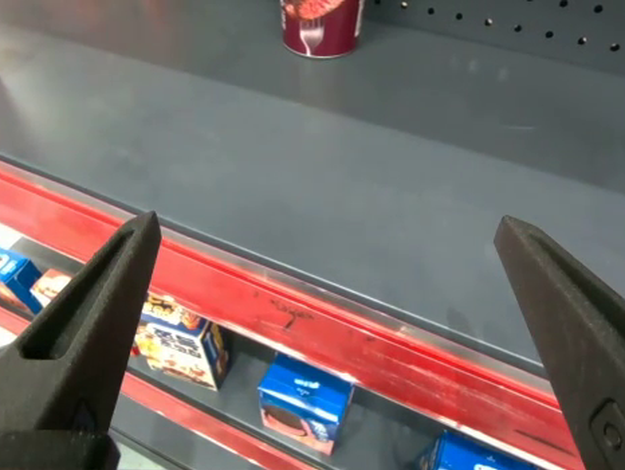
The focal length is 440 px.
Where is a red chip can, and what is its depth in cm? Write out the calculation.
Location: (321, 22)
Endpoints: (283, 28), (360, 28)
Span in the image = 360 - 283 = 77 px
Real span ≈ 6.7 cm
Depth = focal length * real span / span in the image = 440 * 6.7 / 77 = 38.3 cm
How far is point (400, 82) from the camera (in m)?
0.37
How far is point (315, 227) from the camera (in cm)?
27.4
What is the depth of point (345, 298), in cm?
24.4
